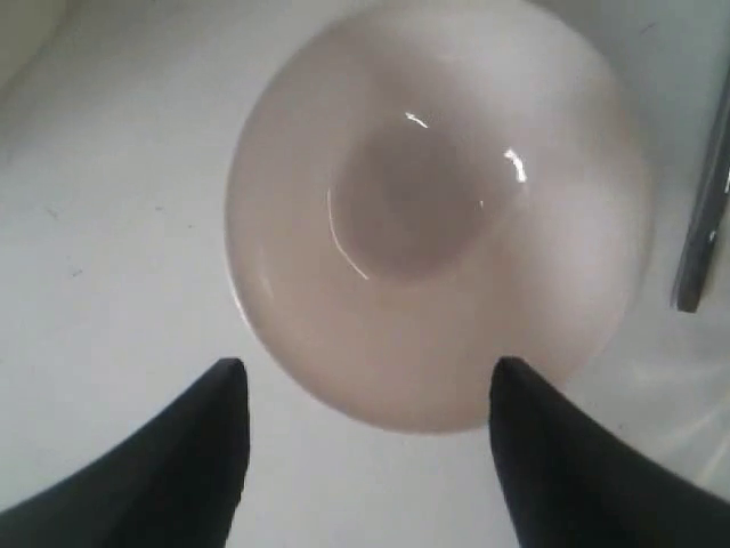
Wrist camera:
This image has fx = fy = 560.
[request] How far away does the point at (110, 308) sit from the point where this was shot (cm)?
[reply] 18.3
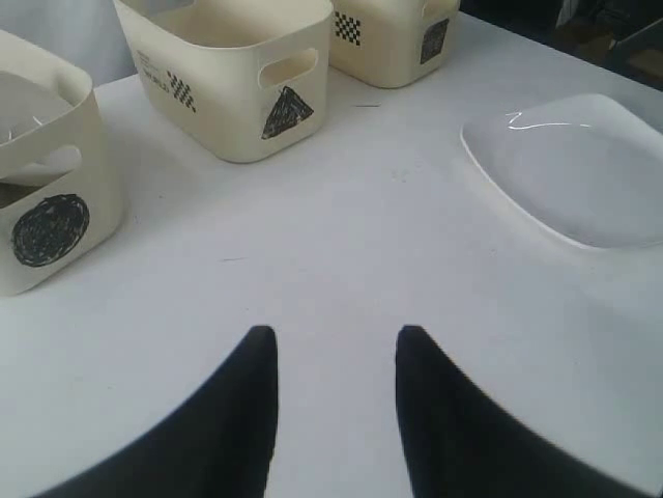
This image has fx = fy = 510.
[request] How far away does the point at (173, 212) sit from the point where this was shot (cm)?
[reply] 52.4
